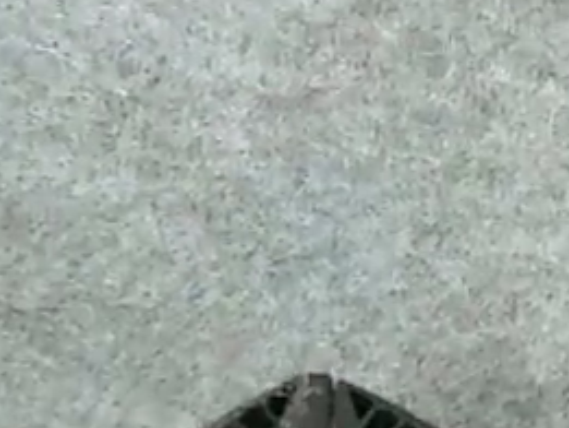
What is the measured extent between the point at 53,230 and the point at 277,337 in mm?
40

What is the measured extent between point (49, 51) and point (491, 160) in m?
0.08

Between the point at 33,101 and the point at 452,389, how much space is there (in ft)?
0.28

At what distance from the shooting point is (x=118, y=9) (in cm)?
17.5

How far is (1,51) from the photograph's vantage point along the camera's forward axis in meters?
0.17

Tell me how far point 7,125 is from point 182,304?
42mm

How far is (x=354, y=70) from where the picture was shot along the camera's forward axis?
0.17 m

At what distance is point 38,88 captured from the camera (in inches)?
6.70

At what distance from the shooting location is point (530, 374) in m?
0.16

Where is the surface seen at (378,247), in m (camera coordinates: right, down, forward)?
(0.016, 0.006, 0.165)

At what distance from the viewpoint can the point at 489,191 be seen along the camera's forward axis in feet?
0.55

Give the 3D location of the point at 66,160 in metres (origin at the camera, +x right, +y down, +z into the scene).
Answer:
(-0.036, -0.009, 0.167)

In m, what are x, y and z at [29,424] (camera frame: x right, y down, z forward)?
(-0.039, 0.032, 0.155)

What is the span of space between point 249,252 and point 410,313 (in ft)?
0.09

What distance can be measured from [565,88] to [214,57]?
62mm

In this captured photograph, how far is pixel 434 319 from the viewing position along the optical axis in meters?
0.16

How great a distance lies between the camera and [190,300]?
0.16 metres

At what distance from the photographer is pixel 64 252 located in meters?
0.16
